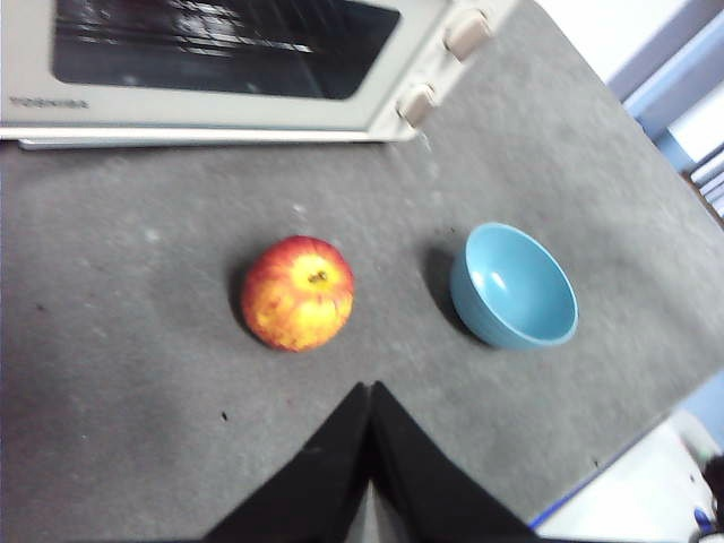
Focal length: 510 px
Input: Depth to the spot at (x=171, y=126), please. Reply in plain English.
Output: Relative to the camera, the spot at (x=171, y=126) sits at a depth of 37.1 cm.
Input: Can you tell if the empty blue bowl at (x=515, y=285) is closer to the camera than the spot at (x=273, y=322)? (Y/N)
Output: N
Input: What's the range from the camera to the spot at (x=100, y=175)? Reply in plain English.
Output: From the viewpoint of this photo, the spot at (x=100, y=175) is 36.3 cm away.
